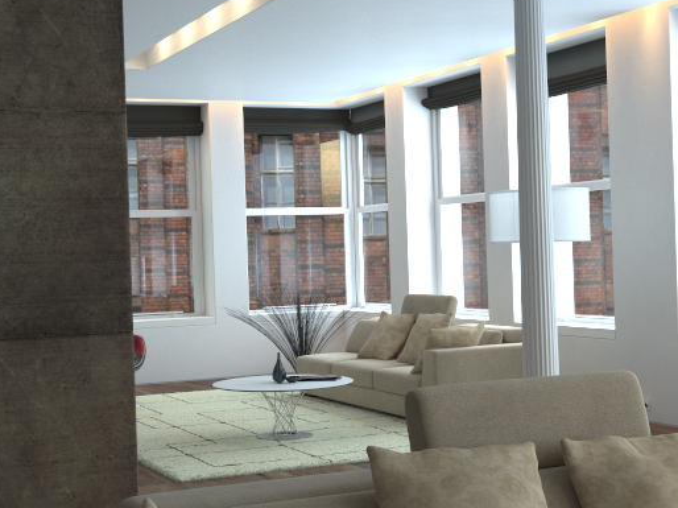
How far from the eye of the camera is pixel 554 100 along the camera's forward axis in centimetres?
1028

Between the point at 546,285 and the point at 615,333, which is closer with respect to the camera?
the point at 546,285

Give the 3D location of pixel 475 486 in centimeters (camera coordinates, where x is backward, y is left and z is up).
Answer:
(-307, -35, -61)

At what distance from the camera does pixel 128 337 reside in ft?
17.4

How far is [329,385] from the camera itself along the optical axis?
8.14 metres

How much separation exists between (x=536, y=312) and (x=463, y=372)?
2854mm

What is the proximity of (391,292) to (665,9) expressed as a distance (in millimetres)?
4729

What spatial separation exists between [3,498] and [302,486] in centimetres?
232

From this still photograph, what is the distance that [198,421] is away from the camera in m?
9.29

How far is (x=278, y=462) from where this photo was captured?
7382mm

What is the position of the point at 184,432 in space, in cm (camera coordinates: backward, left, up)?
(-877, 117, -134)

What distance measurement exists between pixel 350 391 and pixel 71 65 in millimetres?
5280

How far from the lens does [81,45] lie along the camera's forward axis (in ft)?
17.1

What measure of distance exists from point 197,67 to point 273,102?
277 centimetres

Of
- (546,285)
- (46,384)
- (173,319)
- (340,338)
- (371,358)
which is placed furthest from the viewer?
(340,338)

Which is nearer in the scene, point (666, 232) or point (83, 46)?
point (83, 46)

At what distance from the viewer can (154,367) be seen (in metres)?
12.3

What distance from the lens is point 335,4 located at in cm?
785

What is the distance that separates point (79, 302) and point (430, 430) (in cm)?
241

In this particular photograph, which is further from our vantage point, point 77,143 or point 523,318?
point 523,318

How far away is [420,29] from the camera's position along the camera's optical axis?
888 centimetres

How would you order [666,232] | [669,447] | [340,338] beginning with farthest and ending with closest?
[340,338], [666,232], [669,447]

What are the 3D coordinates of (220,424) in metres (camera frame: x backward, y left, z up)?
(-9.13, 0.93, -1.33)
